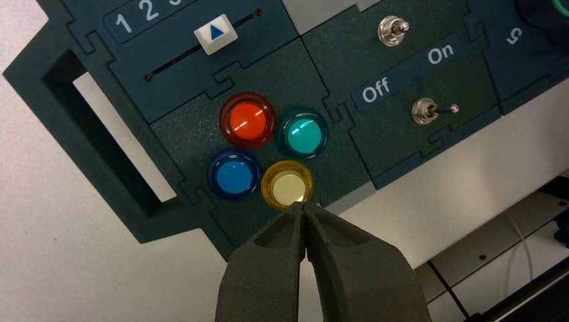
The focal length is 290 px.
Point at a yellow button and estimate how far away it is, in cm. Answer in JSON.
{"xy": [287, 186], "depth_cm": 17.5}
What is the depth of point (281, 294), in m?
0.069
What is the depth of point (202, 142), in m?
0.168
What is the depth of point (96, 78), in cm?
15.3
